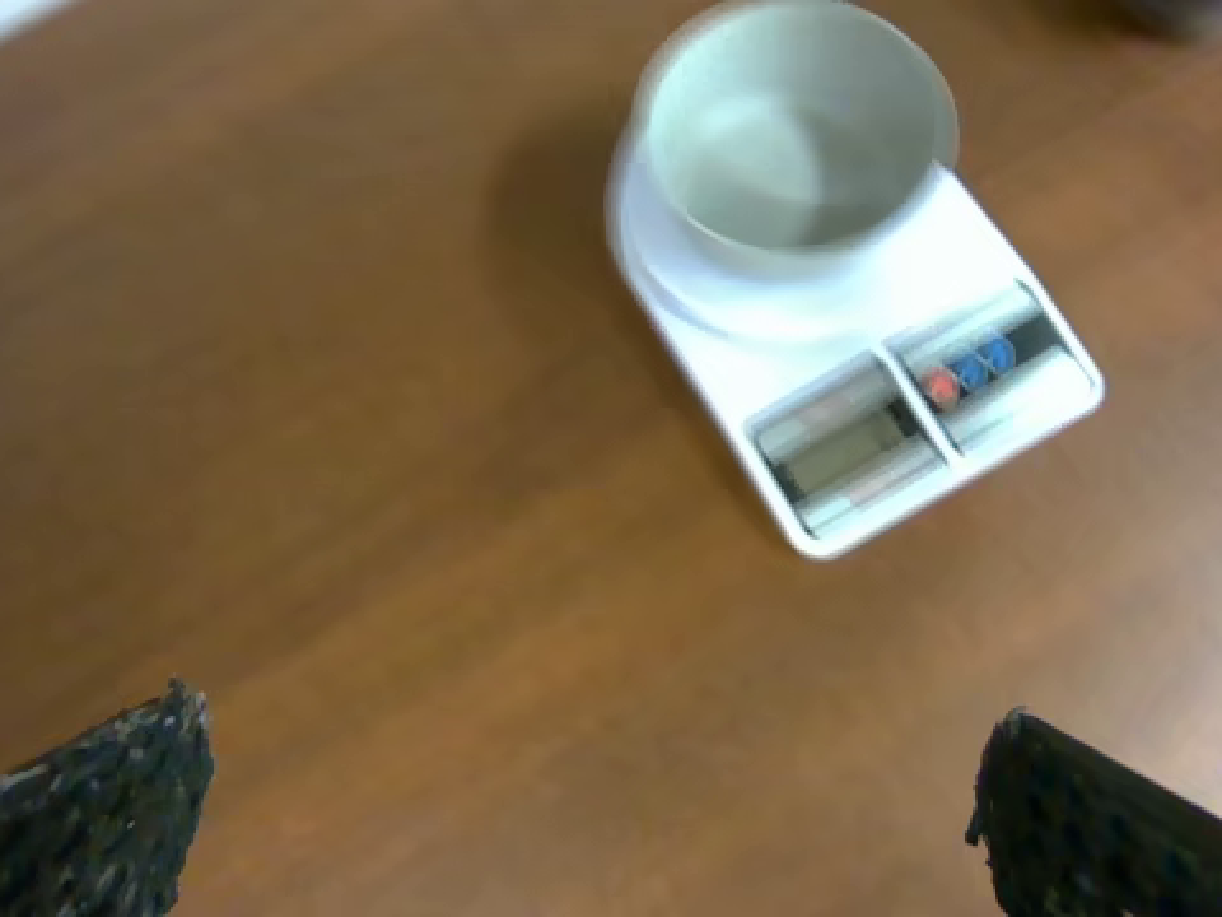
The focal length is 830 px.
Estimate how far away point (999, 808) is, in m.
0.097
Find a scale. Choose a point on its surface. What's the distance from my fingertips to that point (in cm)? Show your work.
Where the fingertips would meet: at (598, 752), depth ≈ 9.5 cm
Scale: at (892, 370), depth ≈ 35.9 cm
Forward = object depth − fingertip depth = 35.9 − 9.5 = 26.4 cm
Right of the fingertips ≈ 12.5 cm
Down from the fingertips ≈ -7.3 cm
Straight-line distance = √(forward² + right² + down²) = √(26.4² + 12.5² + (-7.3)²) = 30.1 cm
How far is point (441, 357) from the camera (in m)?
0.406
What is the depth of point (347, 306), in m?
0.419
